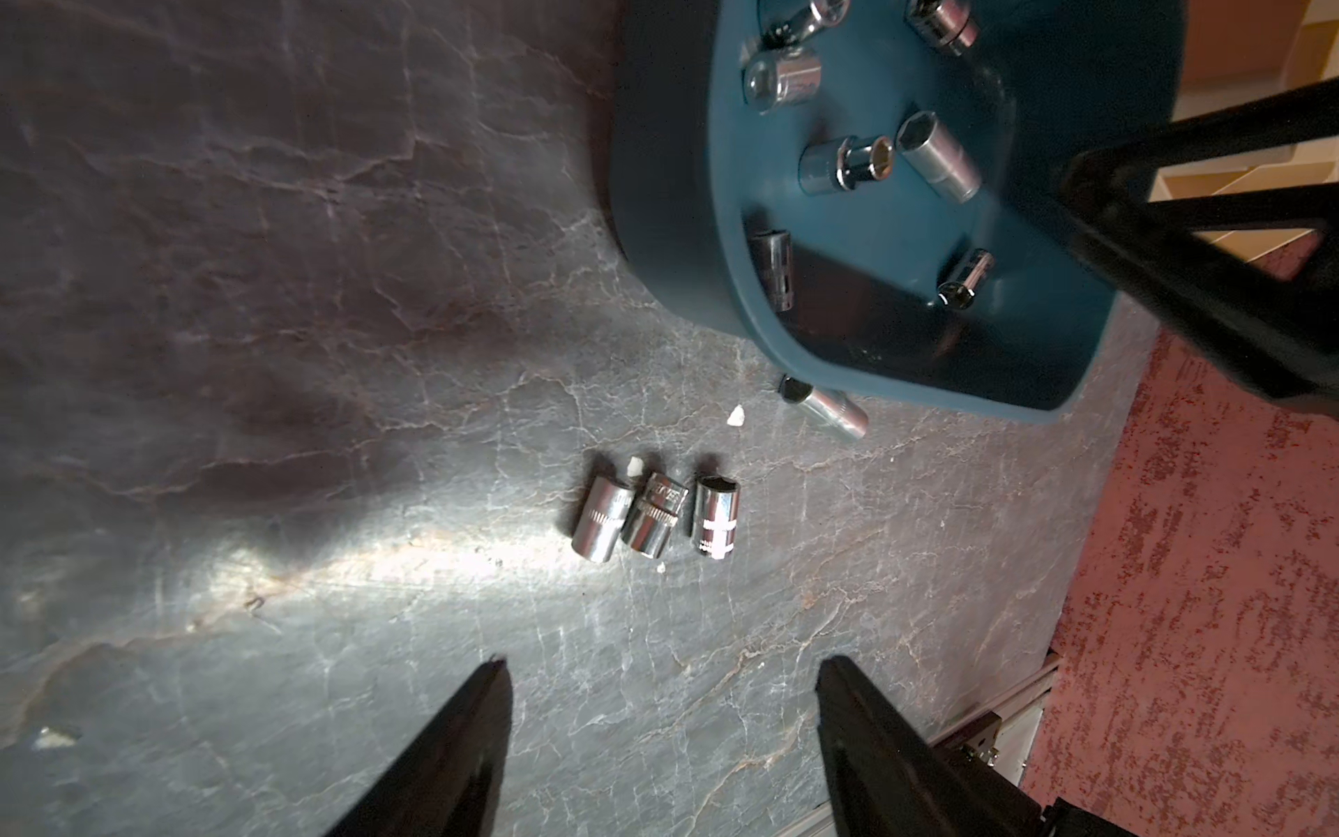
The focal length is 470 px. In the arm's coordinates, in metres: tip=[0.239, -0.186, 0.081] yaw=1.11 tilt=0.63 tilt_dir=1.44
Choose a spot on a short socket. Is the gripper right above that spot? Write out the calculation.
Short socket: pixel (611, 495)
Where the gripper would land: (539, 531)
Error right in the picture: about 0.020 m
Error up in the picture: about 0.011 m
Picture right, in the arm's axes = (cos(yaw), sin(yaw)) = (cos(1.11), sin(1.11)) = (0.445, 0.896)
Picture up, in the arm's axes = (-sin(yaw), cos(yaw)) = (-0.896, 0.445)
Move = error right * picture right + error up * picture up = 0.020 * (0.445, 0.896) + 0.011 * (-0.896, 0.445) = (-0.001, 0.023) m
Target = tip + move = (0.239, -0.186) + (-0.001, 0.023) = (0.238, -0.163) m
Length of the move = sqrt((-0.001)^2 + 0.023^2) = 0.023 m
Lined up (within 0.02 m)? 0.023 >= 0.02, so no
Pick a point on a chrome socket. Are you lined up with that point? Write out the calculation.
Chrome socket: pixel (839, 164)
Where the gripper would land: (539, 531)
Error right in the picture: about 0.107 m
Error up in the picture: about 0.108 m
Picture right, in the arm's axes = (cos(yaw), sin(yaw)) = (cos(1.11), sin(1.11)) = (0.445, 0.896)
Picture up, in the arm's axes = (-sin(yaw), cos(yaw)) = (-0.896, 0.445)
Move = error right * picture right + error up * picture up = 0.107 * (0.445, 0.896) + 0.108 * (-0.896, 0.445) = (-0.049, 0.144) m
Target = tip + move = (0.239, -0.186) + (-0.049, 0.144) = (0.190, -0.042) m
Length of the move = sqrt((-0.049)^2 + 0.144^2) = 0.152 m
Lined up (within 0.02 m)? 0.152 >= 0.02, so no
